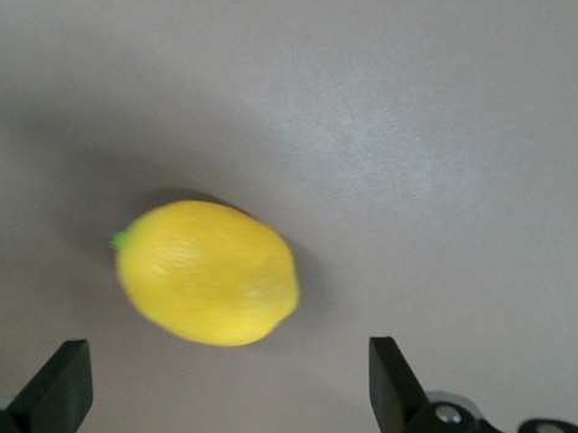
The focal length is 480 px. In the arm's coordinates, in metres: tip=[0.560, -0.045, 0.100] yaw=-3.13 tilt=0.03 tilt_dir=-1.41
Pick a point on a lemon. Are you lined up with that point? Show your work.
Lemon: pixel (206, 272)
Spot straight below the gripper: (237, 303)
Gap right in the picture ≈ -0.013 m
Gap up in the picture ≈ 0.014 m
Picture right, in the arm's axes = (cos(yaw), sin(yaw)) = (cos(-3.13), sin(-3.13)) = (-1.000, -0.012)
Picture up, in the arm's axes = (-sin(yaw), cos(yaw)) = (0.012, -1.000)
Move = gap right × picture right + gap up × picture up = -0.013 × (-1.000, -0.012) + 0.014 × (0.012, -1.000) = (0.013, -0.014) m
Target = tip + move = (0.560, -0.045) + (0.013, -0.014) = (0.573, -0.059) m
Length of the move = √(0.013² + (-0.014)²) = 0.019 m
Lined up (within 0.02 m)? 0.019 < 0.02, so yes
